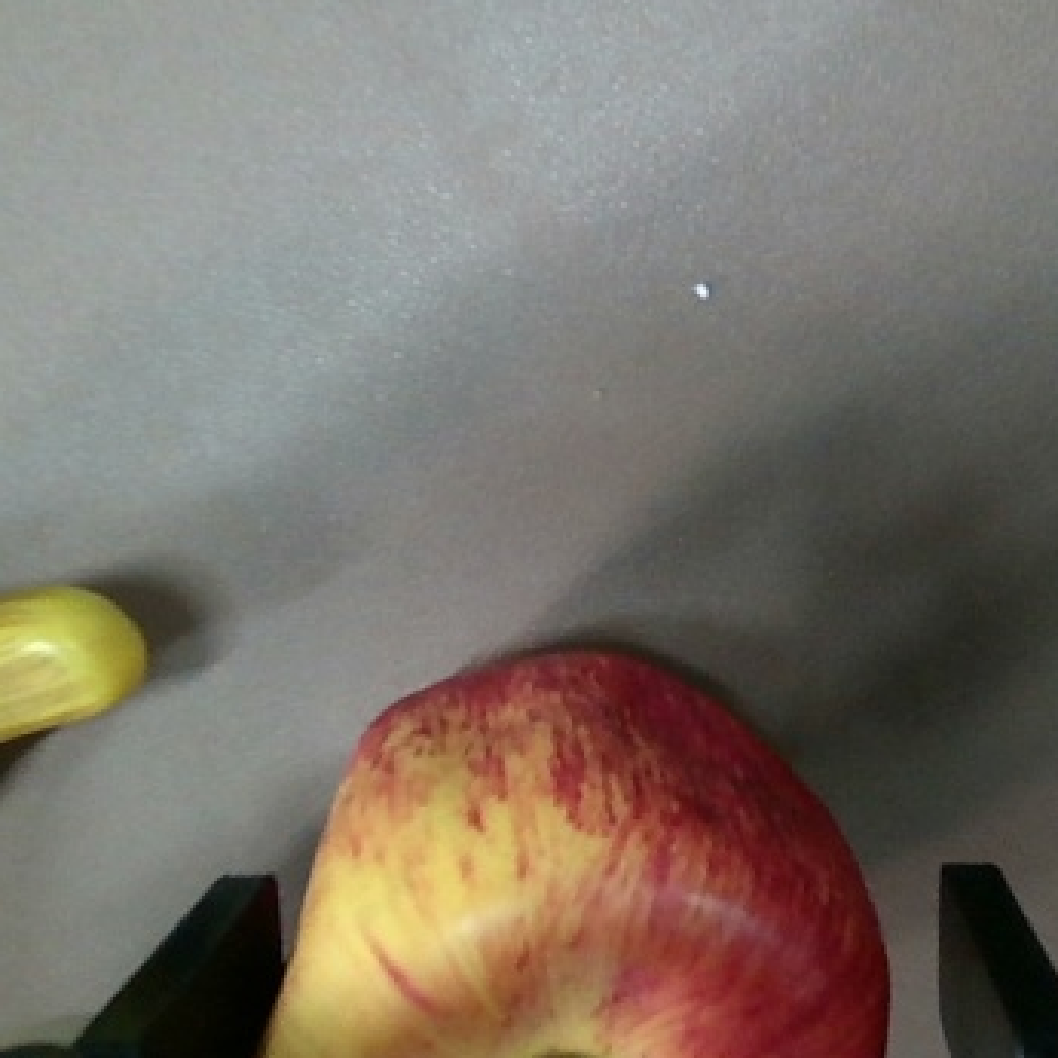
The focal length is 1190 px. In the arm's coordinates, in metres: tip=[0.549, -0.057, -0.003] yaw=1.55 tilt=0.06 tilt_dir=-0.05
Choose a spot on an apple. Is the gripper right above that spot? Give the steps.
Apple: at (591, 952)
Spot straight below the gripper: (617, 901)
Offset right in the image ≈ 0.002 m
Offset up in the image ≈ 0.024 m (as if seen from straight overhead; perspective puts the point's pixel below the landing spot)
Image right, in the arm's axes = (cos(yaw), sin(yaw)) = (cos(1.55), sin(1.55)) = (0.021, 1.000)
Image up, in the arm's axes = (-sin(yaw), cos(yaw)) = (-1.000, 0.021)
Move = offset right * image right + offset up * image up = 0.002 * (0.021, 1.000) + 0.024 * (-1.000, 0.021) = (-0.024, 0.003) m
Goal = tip + move = (0.549, -0.057) + (-0.024, 0.003) = (0.525, -0.054) m
Distance to move = sqrt((-0.024)^2 + 0.003^2) = 0.024 m
Lined up (within 0.02 m)? 0.024 >= 0.02, so no
